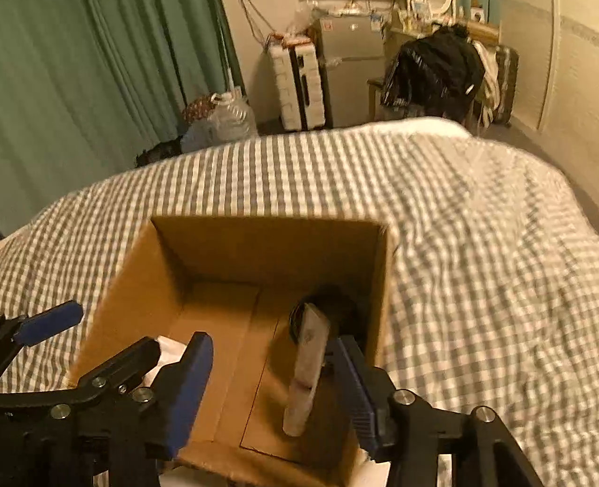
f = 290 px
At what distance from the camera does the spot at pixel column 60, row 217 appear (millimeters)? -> Approx. 424 millimeters.
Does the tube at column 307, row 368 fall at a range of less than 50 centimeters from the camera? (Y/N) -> Y.
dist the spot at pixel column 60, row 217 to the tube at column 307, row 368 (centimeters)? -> Approx. 53.7 centimeters.
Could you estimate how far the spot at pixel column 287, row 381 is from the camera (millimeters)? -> Approx. 247 millimeters.
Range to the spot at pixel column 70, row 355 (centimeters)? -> Approx. 28.5 centimeters.
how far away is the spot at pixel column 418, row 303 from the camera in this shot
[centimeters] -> Approx. 27.1 centimeters.
